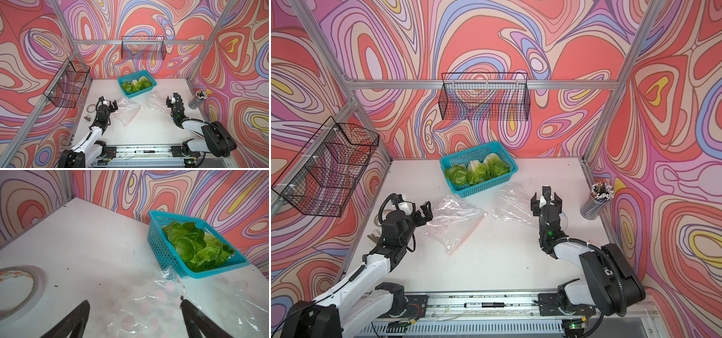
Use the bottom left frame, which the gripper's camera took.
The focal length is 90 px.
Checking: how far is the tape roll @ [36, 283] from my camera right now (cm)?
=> 17.8 centimeters
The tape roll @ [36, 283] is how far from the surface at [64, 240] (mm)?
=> 136 millimeters
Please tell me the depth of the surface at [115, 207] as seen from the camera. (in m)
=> 0.481 meters
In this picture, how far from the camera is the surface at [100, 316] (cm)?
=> 19.7 centimeters
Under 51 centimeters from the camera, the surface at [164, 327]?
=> yes
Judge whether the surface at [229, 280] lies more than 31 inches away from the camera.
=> no
